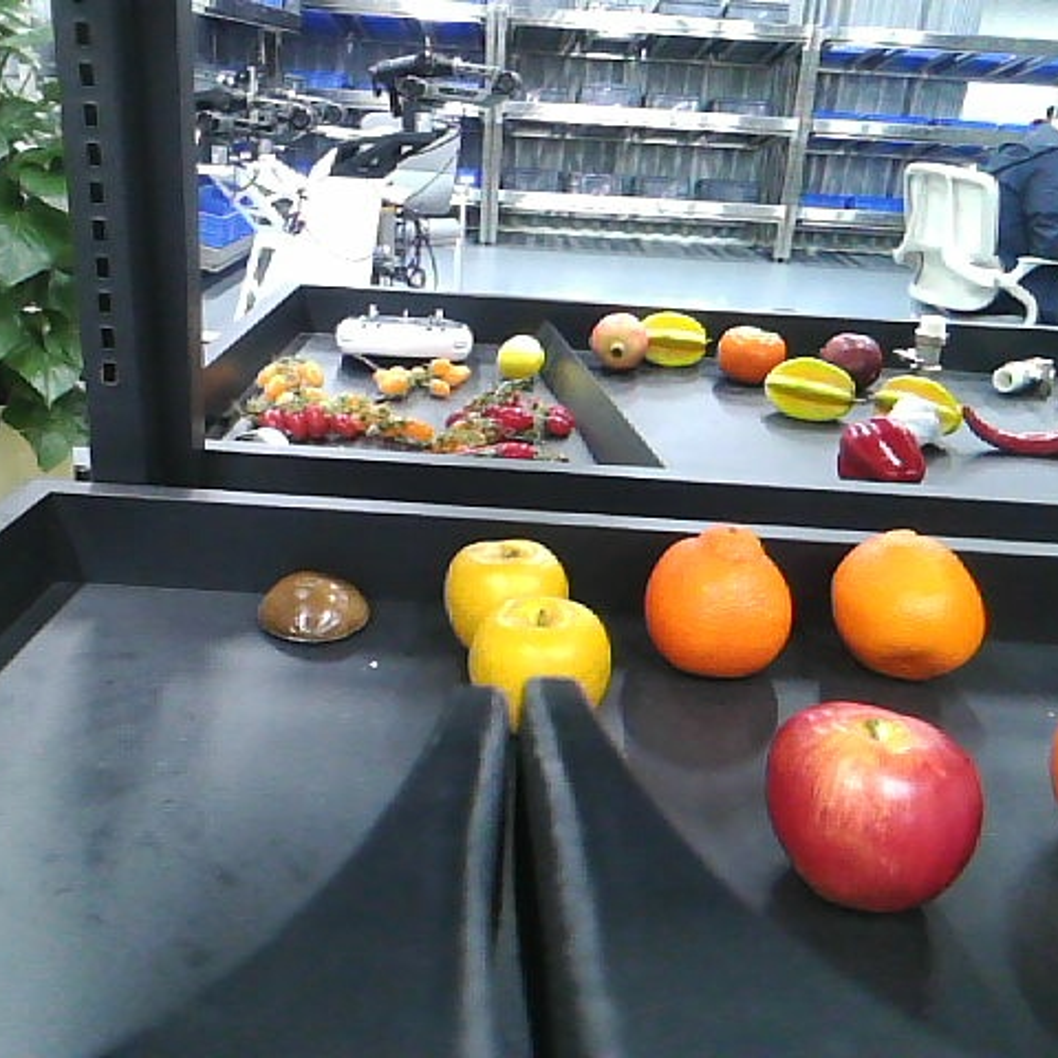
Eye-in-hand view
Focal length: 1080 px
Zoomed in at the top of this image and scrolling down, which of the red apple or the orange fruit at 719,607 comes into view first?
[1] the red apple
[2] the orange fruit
[2] the orange fruit
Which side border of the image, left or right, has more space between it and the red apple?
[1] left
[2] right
[1] left
